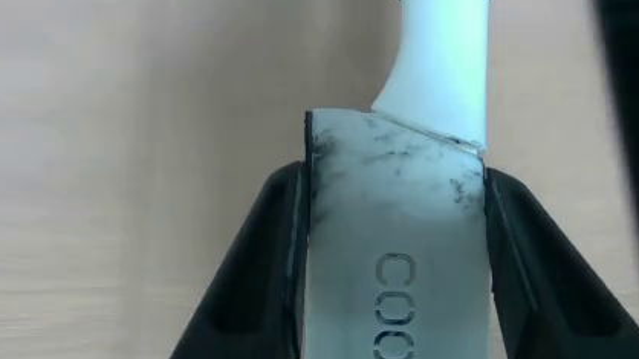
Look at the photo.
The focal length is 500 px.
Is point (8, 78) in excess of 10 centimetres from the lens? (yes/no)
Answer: yes
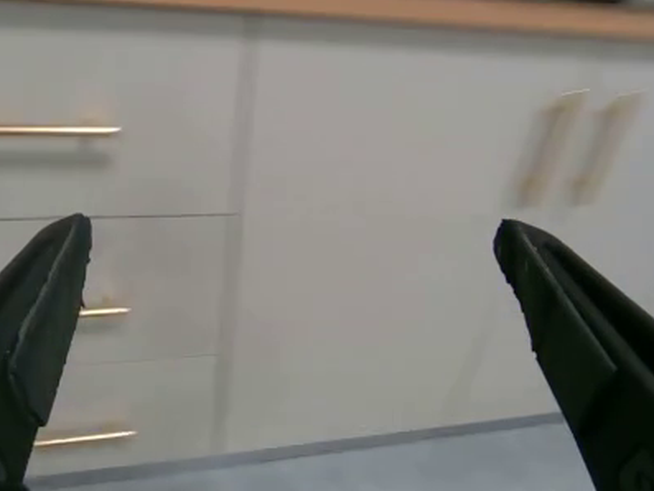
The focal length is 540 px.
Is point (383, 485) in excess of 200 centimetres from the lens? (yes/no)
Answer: no
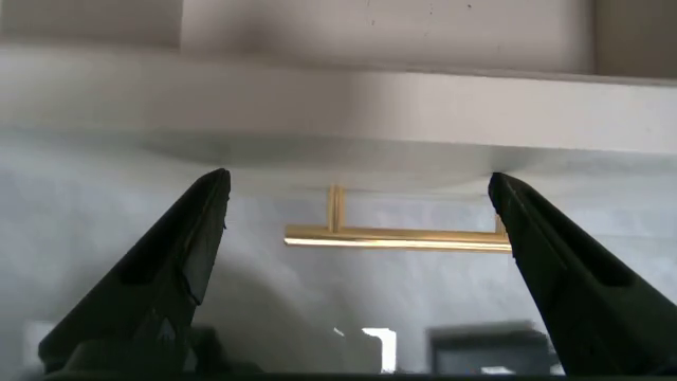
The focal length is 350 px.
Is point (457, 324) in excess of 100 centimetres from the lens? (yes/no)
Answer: no
